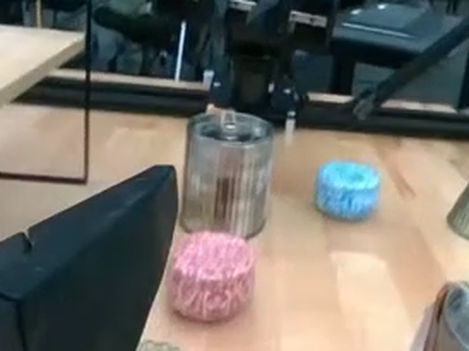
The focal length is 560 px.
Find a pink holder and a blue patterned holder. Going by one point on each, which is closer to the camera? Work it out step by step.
Pink holder: pixel (211, 279), depth ≈ 35.4 cm
Blue patterned holder: pixel (348, 180), depth ≈ 52.4 cm
Comparison: 35.4 < 52.4
Closer to the camera: pink holder
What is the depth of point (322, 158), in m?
0.669
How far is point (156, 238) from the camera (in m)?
0.096
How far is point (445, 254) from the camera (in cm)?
48.8
